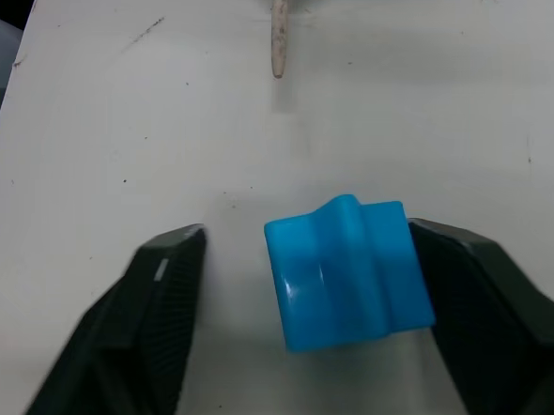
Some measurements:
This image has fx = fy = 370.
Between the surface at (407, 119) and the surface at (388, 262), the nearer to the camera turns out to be the surface at (388, 262).
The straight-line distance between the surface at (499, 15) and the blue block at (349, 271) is 119 millimeters.
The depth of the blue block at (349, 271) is 77 millimeters.
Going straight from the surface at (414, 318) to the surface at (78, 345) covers 66 millimeters.
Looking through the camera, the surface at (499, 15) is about 132 millimeters away.
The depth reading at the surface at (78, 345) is 64 millimeters.
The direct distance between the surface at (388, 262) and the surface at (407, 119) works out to 54 millimeters.
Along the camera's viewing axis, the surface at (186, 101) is 117 millimeters out.
